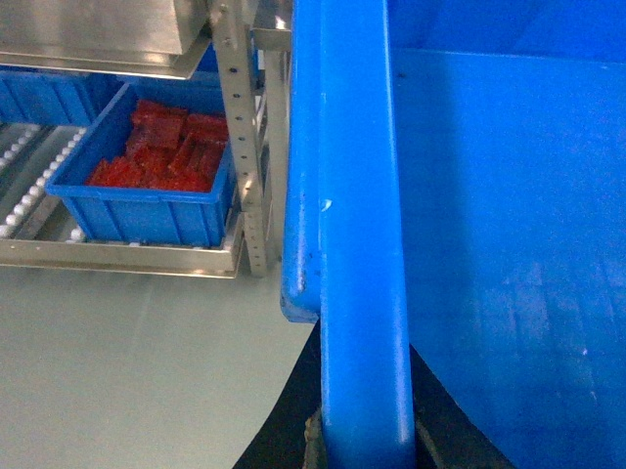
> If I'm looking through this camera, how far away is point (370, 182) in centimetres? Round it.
7 centimetres.
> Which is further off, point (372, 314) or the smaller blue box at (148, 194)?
The smaller blue box at (148, 194).
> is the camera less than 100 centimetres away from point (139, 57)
Yes.
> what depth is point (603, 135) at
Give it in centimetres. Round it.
28 centimetres.
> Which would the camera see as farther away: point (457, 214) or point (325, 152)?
Point (457, 214).
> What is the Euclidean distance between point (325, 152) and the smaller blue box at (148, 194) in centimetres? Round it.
82 centimetres.
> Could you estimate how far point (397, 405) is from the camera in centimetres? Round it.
6 centimetres.
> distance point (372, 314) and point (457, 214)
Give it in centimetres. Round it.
20 centimetres.
